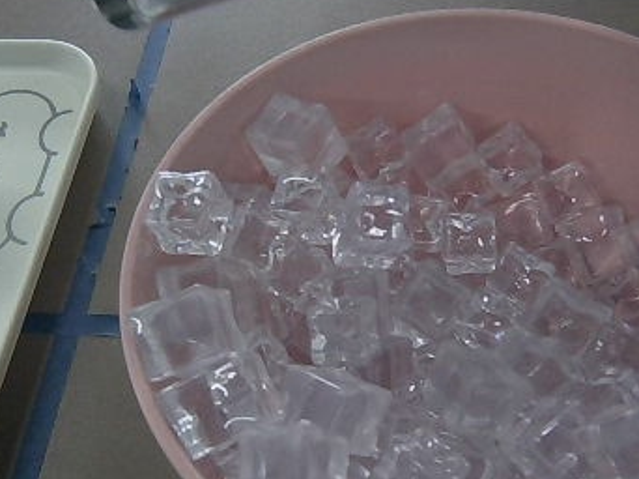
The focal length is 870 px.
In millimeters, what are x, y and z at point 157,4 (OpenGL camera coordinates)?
(-36, 52, -199)

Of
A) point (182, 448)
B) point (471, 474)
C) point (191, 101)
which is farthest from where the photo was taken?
point (191, 101)

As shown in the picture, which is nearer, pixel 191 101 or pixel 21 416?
pixel 21 416

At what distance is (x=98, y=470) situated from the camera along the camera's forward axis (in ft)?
1.01

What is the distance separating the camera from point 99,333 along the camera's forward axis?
34.3 cm

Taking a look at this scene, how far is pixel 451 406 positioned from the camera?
0.24 meters

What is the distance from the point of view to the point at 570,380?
0.25m

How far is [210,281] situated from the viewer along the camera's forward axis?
252 mm

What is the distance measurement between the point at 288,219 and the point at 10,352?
0.13 m

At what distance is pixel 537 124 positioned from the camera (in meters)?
0.31

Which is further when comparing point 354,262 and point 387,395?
point 354,262

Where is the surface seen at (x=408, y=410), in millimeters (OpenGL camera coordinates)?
(25, -49, -246)

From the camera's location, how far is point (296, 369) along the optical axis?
235 mm

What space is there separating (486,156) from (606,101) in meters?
0.04

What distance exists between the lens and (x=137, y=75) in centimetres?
43.4

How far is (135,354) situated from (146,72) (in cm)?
24.2

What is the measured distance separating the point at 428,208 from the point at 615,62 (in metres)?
0.08

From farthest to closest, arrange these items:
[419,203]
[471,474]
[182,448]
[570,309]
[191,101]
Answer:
[191,101]
[419,203]
[570,309]
[471,474]
[182,448]

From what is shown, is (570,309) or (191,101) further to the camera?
(191,101)

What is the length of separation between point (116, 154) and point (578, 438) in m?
0.25

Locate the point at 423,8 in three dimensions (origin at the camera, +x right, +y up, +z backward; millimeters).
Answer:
(53, 118, -449)

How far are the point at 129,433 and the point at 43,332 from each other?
2.34 inches

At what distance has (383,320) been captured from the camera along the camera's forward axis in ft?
0.88
